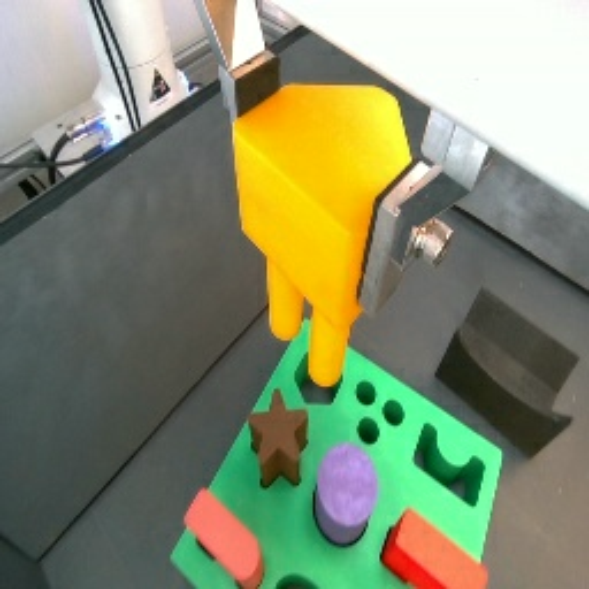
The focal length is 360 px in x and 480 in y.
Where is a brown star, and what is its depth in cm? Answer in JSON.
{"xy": [279, 433], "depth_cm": 31.2}
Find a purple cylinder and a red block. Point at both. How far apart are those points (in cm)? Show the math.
Purple cylinder: pixel (346, 491), depth ≈ 28.9 cm
Red block: pixel (415, 551), depth ≈ 26.7 cm
Offset across the image ≈ 5.5 cm
Depth offset = 28.9 − 26.7 = 2.2 cm
Distance = √(offset across the image² + depth offset²) = √(5.5² + 2.2²) = 5.9 cm
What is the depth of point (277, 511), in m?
0.33
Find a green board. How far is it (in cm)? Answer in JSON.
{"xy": [424, 459], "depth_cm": 38.7}
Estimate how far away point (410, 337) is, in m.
0.47
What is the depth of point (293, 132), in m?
0.14
